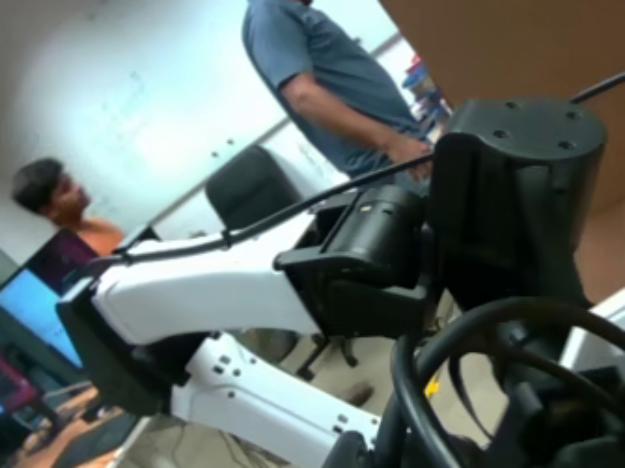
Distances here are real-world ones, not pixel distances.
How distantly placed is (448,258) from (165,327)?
8.28 inches

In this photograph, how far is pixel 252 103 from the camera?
2.823 meters

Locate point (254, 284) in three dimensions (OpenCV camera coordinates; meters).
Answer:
(-0.031, 0.028, 0.345)

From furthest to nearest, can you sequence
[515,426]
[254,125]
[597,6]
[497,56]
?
[254,125], [497,56], [597,6], [515,426]

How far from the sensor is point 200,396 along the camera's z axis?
45.9 cm

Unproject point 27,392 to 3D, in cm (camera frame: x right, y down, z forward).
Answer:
(-87.7, 49.4, 198.4)

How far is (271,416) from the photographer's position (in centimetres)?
45.5

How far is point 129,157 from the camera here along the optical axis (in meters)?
3.152

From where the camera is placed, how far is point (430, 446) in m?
0.077

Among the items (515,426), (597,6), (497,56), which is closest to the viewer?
(515,426)

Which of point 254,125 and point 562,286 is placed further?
point 254,125

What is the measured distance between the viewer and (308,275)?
315 millimetres

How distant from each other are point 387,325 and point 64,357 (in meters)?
1.767

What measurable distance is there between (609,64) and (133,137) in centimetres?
266.7

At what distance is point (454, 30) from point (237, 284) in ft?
1.949

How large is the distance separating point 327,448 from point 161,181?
2864 millimetres

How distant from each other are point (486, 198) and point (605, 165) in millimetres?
665

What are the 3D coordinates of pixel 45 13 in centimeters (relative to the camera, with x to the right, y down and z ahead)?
(-119.1, -99.4, 288.7)

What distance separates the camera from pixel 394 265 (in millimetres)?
293

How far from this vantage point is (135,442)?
4.852ft

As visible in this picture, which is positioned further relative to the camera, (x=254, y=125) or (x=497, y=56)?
(x=254, y=125)

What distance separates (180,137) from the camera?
118.84 inches

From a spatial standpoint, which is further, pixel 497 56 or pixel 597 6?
pixel 497 56
